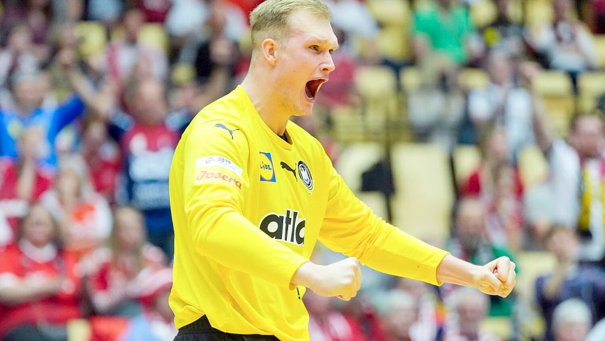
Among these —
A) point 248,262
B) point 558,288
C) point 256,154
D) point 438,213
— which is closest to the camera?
point 248,262

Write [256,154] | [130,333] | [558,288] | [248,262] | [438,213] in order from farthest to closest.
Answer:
[438,213] → [558,288] → [130,333] → [256,154] → [248,262]

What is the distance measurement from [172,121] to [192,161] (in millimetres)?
10270

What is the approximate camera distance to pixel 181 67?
18.3m

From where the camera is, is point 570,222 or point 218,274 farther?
point 570,222

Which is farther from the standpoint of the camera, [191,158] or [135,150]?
[135,150]

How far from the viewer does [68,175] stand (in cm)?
1508

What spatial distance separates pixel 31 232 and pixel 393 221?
5535 mm

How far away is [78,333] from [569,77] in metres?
11.5

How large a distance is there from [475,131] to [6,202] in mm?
7069

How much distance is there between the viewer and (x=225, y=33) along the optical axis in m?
18.7

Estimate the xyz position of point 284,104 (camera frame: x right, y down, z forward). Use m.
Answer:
(-0.07, -0.26, 6.83)

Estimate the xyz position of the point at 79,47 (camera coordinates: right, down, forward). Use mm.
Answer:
(-2294, -1267, 17797)

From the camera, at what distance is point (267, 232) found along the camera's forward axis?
655 centimetres

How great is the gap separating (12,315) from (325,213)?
5.99 m

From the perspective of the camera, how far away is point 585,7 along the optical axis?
82.1 ft

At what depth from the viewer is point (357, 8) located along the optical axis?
22156 millimetres

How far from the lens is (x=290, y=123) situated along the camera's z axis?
7441 millimetres

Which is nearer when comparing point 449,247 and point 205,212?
point 205,212

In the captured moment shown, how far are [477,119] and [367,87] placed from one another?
1633 mm

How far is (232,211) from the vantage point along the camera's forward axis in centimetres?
565

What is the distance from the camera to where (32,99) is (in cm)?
1557

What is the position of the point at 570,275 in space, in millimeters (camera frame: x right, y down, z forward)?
(2491, 971, 16047)
